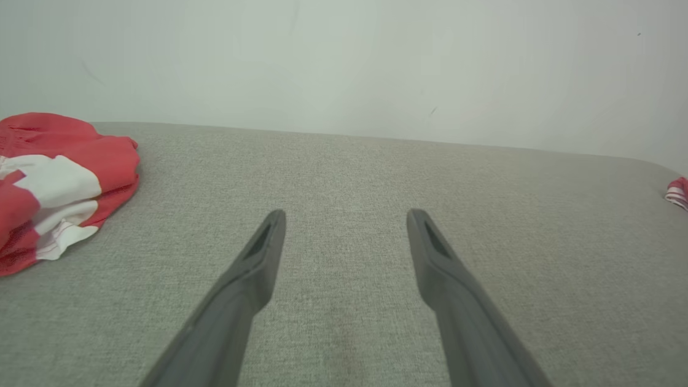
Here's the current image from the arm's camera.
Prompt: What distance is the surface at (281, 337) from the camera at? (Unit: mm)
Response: 156 mm.

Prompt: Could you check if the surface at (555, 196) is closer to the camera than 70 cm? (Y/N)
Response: Y.

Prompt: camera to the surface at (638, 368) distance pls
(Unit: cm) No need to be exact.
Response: 17 cm.

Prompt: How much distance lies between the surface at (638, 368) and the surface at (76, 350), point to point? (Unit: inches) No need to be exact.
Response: 13 in.

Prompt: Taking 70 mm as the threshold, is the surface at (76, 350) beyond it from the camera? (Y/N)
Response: Y.

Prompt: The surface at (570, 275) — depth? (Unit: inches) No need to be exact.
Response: 9 in.

